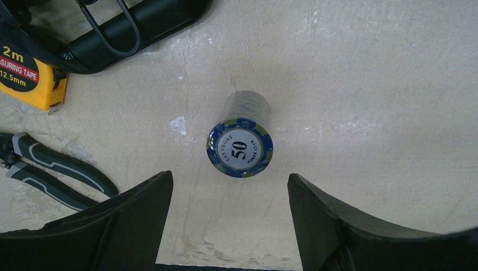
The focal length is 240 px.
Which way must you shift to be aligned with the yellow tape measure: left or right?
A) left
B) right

A) left

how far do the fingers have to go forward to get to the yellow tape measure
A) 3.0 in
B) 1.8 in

A) 3.0 in

